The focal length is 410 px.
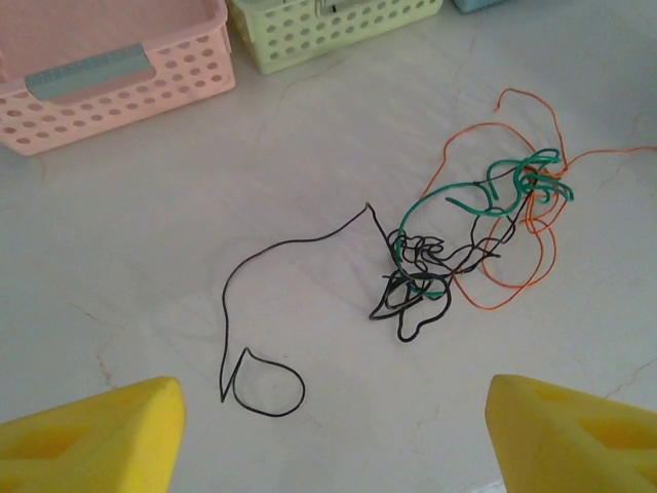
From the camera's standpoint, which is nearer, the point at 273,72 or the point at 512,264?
the point at 512,264

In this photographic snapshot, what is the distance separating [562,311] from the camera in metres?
0.311

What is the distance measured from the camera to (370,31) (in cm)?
37.6

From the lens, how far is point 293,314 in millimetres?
306

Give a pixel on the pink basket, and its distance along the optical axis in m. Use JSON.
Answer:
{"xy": [155, 83], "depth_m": 0.315}

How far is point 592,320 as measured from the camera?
31.0 cm

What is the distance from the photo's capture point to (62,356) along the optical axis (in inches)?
11.52

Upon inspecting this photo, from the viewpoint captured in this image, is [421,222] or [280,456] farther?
[421,222]

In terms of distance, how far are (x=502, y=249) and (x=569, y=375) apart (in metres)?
0.105

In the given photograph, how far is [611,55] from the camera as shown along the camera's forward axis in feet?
1.276

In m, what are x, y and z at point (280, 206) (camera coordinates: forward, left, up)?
(0.332, 0.040, 0.032)

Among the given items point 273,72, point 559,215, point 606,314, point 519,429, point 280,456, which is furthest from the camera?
point 273,72

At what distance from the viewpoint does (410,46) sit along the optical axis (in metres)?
0.386

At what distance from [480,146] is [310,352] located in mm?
230

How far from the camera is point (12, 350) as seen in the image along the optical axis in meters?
0.293

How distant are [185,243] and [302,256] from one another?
0.094 m

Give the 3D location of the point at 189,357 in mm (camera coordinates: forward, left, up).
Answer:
(295, 102, -82)

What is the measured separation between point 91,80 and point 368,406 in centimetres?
30.0
